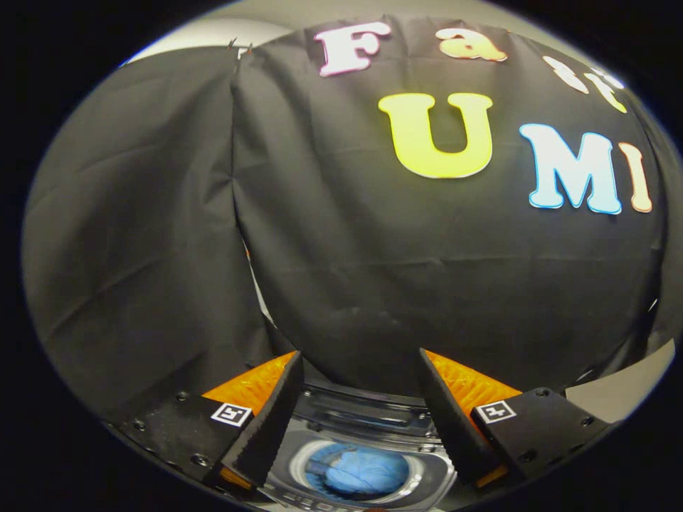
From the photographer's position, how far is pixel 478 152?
0.509 m

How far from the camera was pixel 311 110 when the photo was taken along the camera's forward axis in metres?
0.571

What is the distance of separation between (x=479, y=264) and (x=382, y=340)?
1.514 feet

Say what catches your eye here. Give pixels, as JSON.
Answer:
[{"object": "washing machine", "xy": [429, 478]}, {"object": "raised lid", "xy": [358, 412]}]

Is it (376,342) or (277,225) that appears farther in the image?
(376,342)

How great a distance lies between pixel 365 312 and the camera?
765 millimetres

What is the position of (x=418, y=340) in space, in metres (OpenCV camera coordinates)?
(0.275, 0.354, 0.760)

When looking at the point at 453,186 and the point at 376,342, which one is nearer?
the point at 453,186

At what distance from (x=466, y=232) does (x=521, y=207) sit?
0.650ft

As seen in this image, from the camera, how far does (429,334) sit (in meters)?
0.741

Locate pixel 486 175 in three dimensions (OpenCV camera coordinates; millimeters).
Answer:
(399, -268, 524)

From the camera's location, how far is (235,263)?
66.9 centimetres

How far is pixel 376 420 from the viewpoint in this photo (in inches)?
7.72

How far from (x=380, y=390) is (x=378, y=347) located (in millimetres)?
334

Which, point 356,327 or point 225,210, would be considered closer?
point 225,210

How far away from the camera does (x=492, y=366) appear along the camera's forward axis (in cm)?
69.5

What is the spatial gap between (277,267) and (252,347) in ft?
1.087

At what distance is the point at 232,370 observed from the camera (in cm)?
64.8
